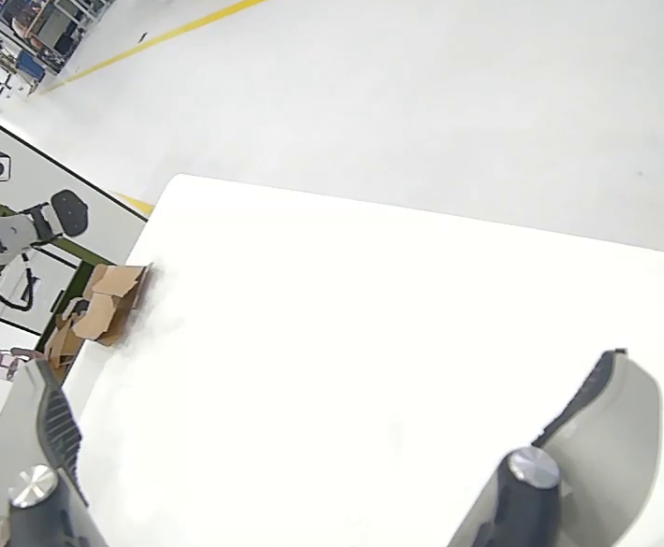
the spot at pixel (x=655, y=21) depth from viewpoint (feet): 3.6
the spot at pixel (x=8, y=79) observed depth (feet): 14.2
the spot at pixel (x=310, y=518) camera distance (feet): 1.2
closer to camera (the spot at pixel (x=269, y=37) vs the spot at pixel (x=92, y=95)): spot at pixel (x=269, y=37)
